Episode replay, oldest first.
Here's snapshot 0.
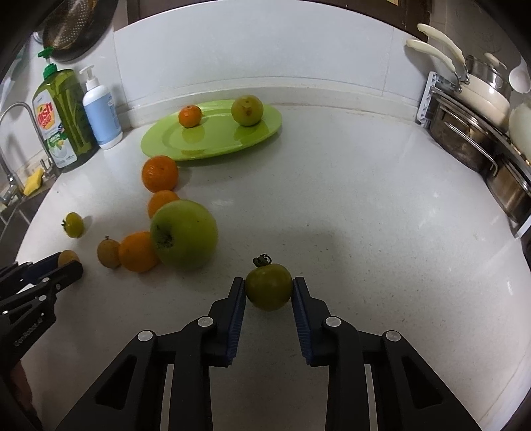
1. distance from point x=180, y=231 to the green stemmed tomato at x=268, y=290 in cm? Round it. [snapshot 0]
6 cm.
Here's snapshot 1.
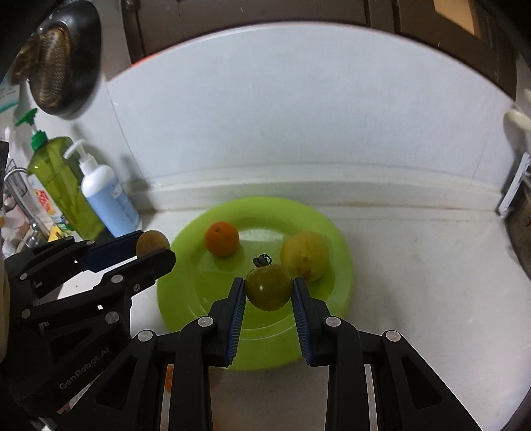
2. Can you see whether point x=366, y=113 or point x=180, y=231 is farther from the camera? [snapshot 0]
Point x=366, y=113.
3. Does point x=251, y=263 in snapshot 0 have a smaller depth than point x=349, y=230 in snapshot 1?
Yes.
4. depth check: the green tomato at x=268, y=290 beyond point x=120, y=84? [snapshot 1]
No.
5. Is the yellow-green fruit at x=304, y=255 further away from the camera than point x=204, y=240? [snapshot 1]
No.
